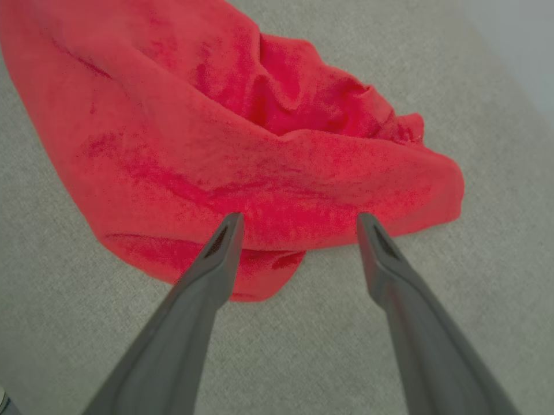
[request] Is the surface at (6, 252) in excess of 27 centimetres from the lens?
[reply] No
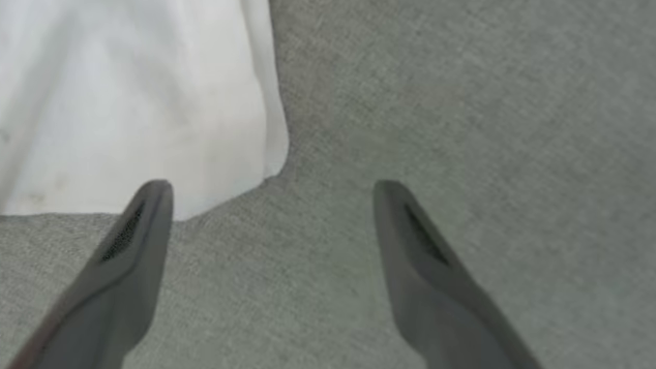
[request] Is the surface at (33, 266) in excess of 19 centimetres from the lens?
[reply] No
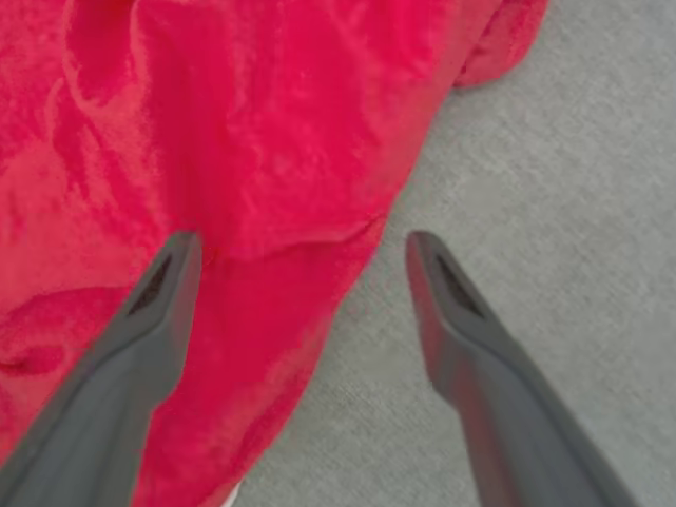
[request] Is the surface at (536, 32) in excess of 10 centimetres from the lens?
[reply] Yes
